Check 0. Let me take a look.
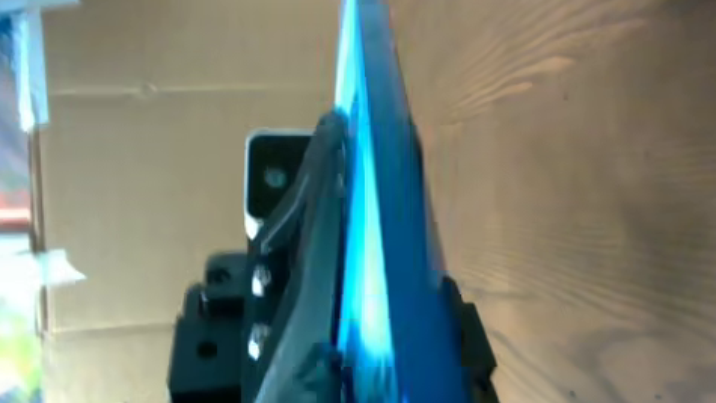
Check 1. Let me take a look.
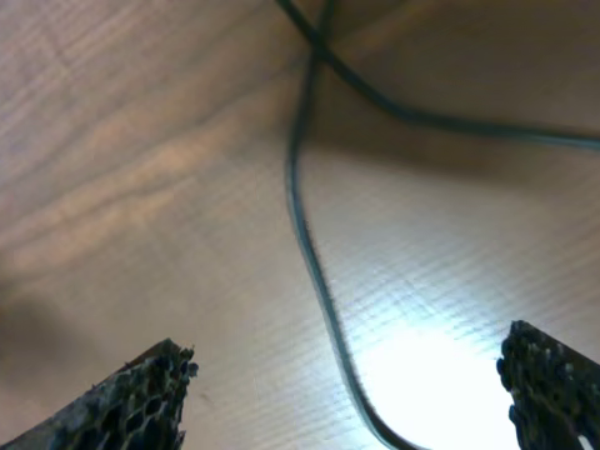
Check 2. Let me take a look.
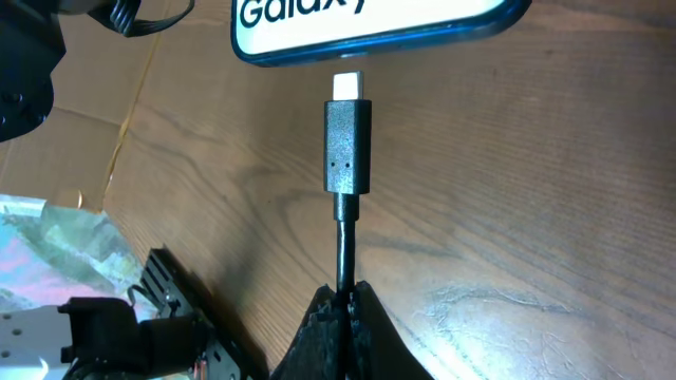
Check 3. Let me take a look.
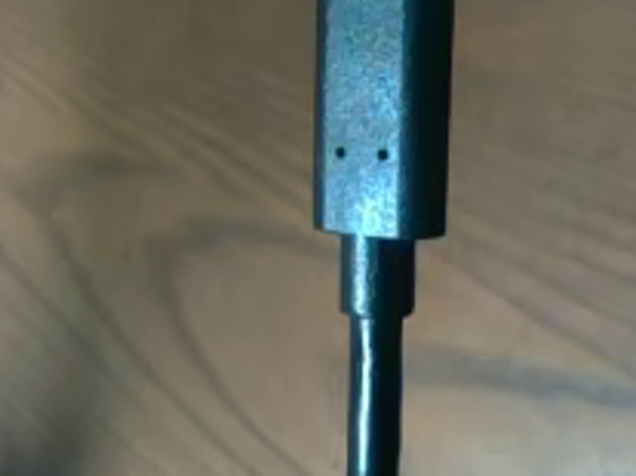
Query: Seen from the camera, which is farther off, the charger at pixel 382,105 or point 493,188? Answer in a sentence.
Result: I'd go with point 493,188.
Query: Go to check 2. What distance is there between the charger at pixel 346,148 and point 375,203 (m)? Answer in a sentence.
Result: I'd say 0.229 m.
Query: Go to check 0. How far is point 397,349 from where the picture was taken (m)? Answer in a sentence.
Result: Point 397,349 sits about 0.058 m away.
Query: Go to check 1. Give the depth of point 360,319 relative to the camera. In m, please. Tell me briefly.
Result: Somewhere near 0.185 m.
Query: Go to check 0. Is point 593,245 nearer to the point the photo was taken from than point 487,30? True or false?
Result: True.
